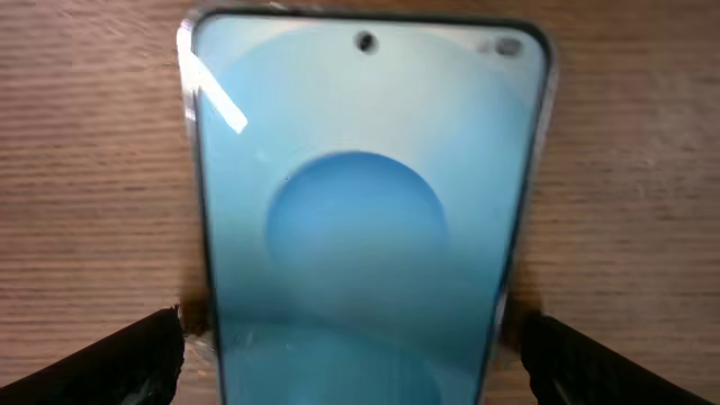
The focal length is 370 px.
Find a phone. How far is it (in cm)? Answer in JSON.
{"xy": [366, 116], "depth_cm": 7.3}
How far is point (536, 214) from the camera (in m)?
0.09
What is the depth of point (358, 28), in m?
0.07
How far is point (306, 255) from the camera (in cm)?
8.4
